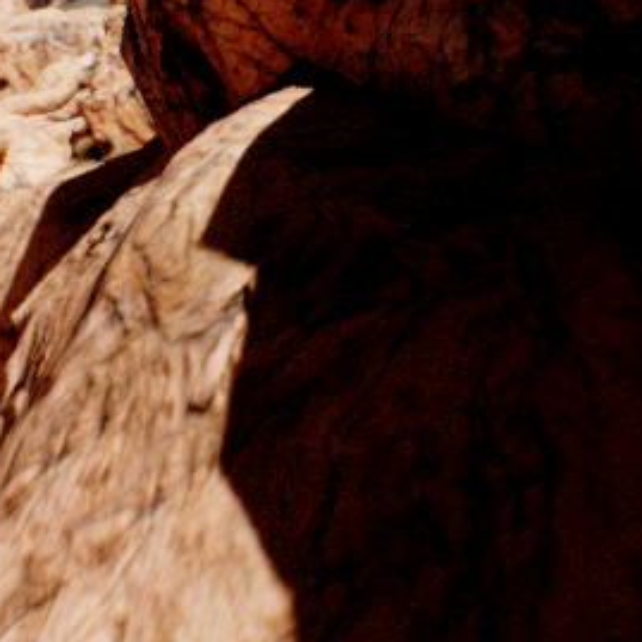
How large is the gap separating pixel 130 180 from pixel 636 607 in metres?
20.9

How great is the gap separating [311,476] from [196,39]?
10.6 metres

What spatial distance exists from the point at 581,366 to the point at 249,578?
291 cm

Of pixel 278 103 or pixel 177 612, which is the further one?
pixel 278 103

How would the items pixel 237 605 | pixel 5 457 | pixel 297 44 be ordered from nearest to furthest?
1. pixel 237 605
2. pixel 5 457
3. pixel 297 44

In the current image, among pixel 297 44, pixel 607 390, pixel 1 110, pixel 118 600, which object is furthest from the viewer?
pixel 1 110

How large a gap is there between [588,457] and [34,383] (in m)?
8.41

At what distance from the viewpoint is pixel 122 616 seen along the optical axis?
6.80 m

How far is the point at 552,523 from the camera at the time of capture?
5237 millimetres

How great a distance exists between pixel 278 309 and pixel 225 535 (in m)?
2.03

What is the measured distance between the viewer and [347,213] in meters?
7.76

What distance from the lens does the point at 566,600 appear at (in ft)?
16.5

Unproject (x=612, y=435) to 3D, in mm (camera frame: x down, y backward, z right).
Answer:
(703, -5299, 1946)

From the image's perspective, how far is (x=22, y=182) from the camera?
52.7 m

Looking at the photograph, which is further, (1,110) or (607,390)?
(1,110)

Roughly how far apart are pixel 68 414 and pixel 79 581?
2.14 meters

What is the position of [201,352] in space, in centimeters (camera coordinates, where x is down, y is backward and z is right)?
(23, -801, -118)

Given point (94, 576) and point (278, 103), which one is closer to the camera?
point (94, 576)

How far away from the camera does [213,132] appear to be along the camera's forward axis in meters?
11.3

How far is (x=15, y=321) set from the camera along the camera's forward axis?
14484 mm

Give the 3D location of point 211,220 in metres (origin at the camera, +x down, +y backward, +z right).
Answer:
(-1.25, -9.07, -1.29)

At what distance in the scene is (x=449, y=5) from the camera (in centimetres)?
952

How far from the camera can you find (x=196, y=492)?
23.1ft
